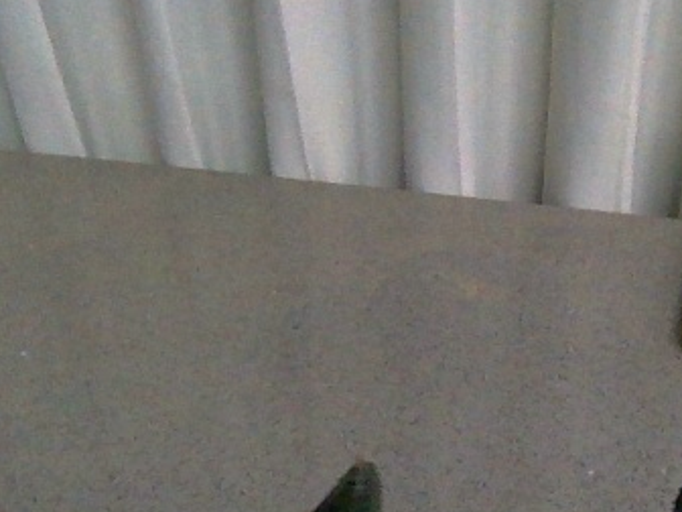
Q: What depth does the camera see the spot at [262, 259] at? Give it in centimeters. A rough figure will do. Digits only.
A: 67
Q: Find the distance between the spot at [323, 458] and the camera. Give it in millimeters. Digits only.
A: 450
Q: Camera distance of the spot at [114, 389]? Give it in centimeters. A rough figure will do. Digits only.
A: 52
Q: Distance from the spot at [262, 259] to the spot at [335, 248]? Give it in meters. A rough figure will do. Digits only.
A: 0.06
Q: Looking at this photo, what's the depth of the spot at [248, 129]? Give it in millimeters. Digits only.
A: 805
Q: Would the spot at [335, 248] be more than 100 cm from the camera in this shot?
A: Nope
